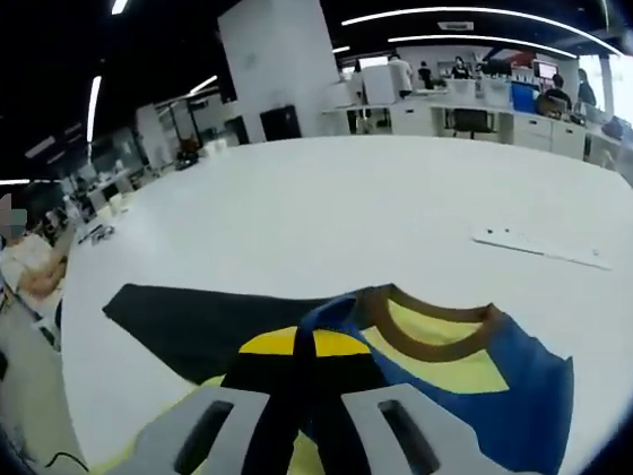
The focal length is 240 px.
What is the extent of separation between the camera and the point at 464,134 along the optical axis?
2.37m

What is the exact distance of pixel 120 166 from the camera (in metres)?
3.90

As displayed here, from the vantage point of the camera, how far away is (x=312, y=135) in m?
2.63

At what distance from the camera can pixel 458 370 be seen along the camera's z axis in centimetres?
16.1

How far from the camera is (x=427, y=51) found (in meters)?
4.42

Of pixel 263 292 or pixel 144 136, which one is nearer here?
pixel 263 292

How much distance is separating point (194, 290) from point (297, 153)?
0.67 m

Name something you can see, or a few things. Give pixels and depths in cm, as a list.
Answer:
- dark template (204, 326): 26.1 cm

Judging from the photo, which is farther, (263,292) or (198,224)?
(198,224)

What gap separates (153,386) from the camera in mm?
188

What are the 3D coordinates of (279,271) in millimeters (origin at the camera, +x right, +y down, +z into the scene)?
(-51, 48, 328)

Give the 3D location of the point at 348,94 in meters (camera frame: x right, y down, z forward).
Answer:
(0.343, -1.449, 2.114)

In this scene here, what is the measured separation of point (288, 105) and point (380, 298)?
2691 mm

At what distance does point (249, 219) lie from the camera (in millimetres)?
480

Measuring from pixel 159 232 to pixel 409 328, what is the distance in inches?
23.74

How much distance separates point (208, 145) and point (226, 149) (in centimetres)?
12.2

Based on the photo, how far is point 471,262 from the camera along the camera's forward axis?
10.29 inches
